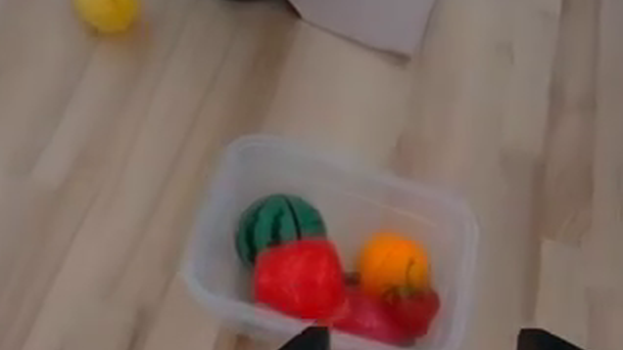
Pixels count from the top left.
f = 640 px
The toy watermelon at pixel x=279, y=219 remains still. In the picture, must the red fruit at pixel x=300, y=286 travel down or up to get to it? up
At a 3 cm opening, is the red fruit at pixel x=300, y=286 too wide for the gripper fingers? Yes.
